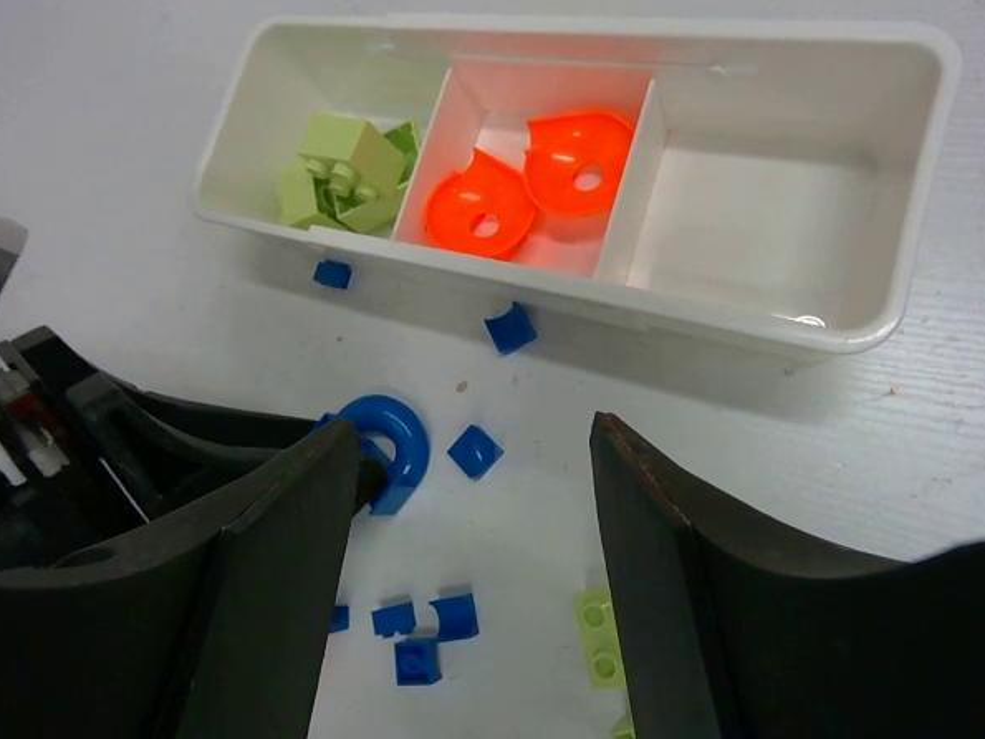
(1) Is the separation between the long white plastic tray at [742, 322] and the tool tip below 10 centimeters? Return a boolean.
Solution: True
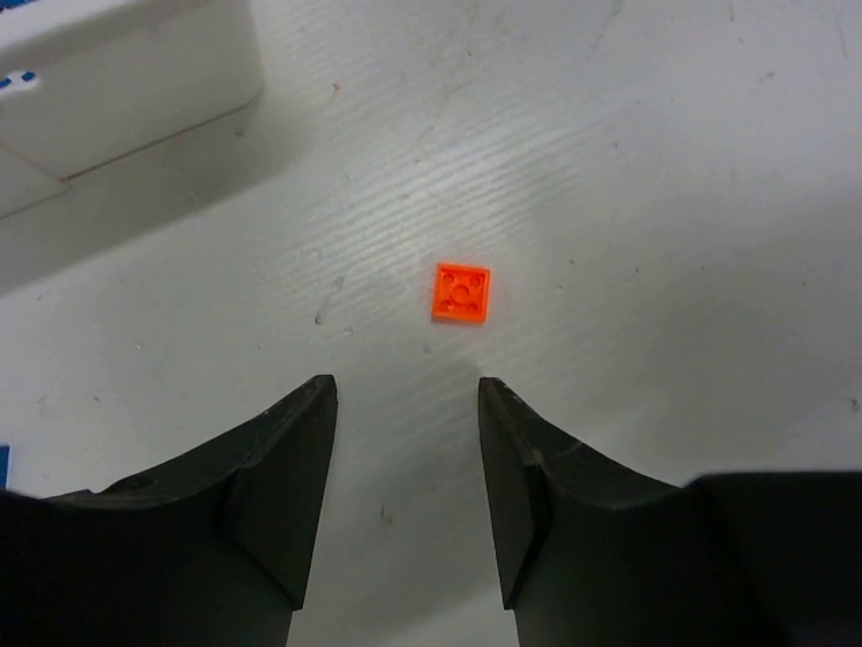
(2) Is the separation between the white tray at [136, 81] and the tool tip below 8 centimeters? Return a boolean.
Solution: False
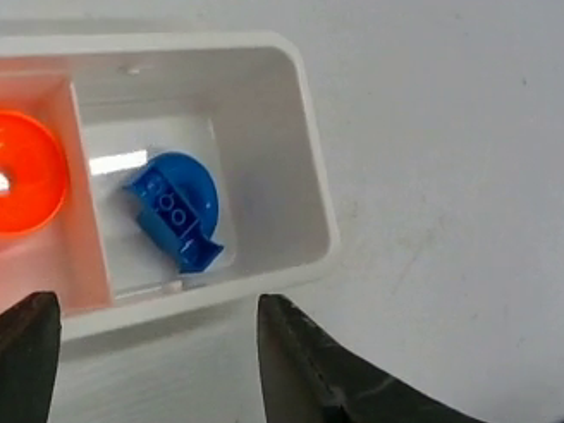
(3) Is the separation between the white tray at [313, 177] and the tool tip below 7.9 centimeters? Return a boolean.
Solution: False
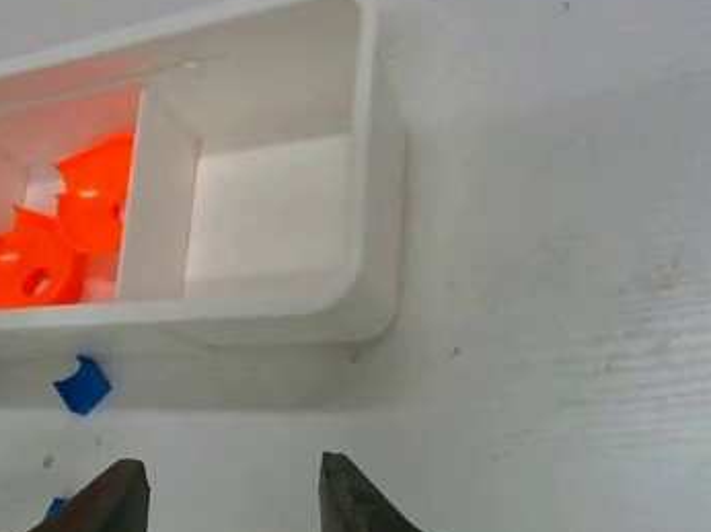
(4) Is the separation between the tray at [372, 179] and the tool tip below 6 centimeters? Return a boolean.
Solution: False
